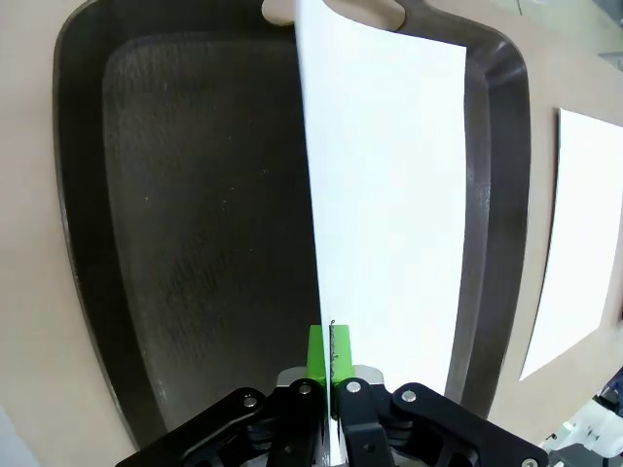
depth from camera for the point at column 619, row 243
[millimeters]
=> 379
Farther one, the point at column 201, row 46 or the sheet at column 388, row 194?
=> sheet at column 388, row 194
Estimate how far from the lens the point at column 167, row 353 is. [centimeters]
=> 18.6
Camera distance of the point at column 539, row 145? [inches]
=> 10.1
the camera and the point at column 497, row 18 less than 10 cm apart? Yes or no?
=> no
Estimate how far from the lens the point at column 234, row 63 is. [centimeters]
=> 15.9
